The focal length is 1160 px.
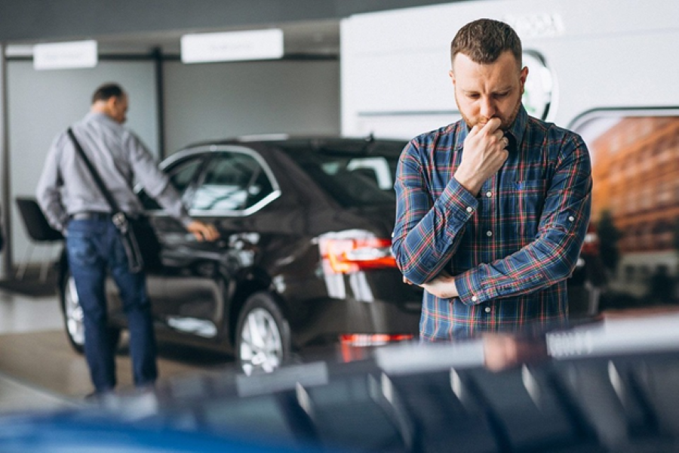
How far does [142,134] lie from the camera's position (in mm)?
18609

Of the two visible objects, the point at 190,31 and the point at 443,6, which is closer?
the point at 443,6

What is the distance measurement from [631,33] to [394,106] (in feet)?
9.15

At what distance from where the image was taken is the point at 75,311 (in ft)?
29.2

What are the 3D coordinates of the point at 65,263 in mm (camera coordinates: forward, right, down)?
(8930, -2107, 281)

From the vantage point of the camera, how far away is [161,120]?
18812 millimetres

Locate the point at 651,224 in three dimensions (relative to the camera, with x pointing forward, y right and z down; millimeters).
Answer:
(11023, 2958, -18)

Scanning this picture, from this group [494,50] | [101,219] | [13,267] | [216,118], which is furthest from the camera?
[216,118]

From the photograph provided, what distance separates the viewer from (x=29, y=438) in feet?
4.82

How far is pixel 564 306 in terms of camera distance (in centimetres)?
304

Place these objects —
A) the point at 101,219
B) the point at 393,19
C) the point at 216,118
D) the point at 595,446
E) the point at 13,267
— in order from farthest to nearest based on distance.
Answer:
the point at 216,118 > the point at 13,267 > the point at 393,19 > the point at 101,219 > the point at 595,446

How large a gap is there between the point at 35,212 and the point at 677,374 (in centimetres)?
1223

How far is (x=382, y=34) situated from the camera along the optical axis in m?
11.1

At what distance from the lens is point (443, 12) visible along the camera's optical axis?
34.1 feet

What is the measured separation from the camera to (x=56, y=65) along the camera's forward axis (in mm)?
14023

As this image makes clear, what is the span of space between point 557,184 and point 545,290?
10.8 inches

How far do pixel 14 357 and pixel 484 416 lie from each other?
312 inches

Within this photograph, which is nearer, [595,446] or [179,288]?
[595,446]

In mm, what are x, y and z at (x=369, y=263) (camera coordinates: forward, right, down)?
(5852, 150, 184)

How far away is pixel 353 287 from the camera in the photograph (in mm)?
5910

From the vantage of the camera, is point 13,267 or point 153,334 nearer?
point 153,334

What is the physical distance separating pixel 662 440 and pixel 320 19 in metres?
10.4

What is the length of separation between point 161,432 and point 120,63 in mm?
17360
